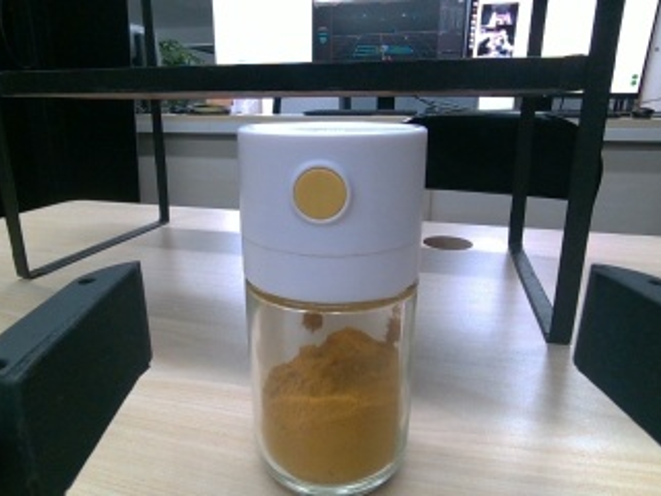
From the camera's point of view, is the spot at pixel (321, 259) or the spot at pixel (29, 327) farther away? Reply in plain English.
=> Looking at the spot at pixel (29, 327) and the spot at pixel (321, 259), the one further back is the spot at pixel (321, 259).
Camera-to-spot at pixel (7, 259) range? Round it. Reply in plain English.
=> The spot at pixel (7, 259) is at a depth of 48 centimeters.
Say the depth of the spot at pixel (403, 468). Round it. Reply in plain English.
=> From the viewpoint of this photo, the spot at pixel (403, 468) is 21 centimeters away.
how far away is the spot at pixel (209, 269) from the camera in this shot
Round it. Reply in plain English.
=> In camera coordinates, the spot at pixel (209, 269) has a depth of 45 centimeters.
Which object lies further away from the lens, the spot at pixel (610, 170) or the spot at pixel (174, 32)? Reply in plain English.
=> Of the spot at pixel (610, 170) and the spot at pixel (174, 32), the one sitting further away is the spot at pixel (174, 32).
